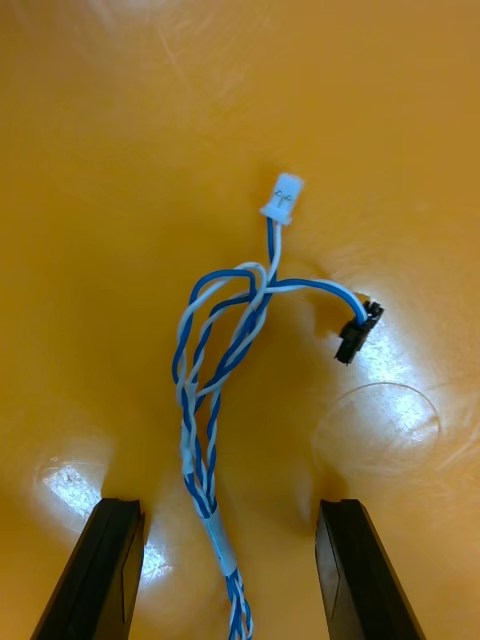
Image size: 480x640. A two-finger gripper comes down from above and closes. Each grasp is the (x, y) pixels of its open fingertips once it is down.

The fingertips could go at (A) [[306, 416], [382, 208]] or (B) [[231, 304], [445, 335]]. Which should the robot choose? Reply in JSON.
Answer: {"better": "A", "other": "slips"}

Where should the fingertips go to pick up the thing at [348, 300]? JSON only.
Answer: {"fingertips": [[329, 234], [329, 391]]}

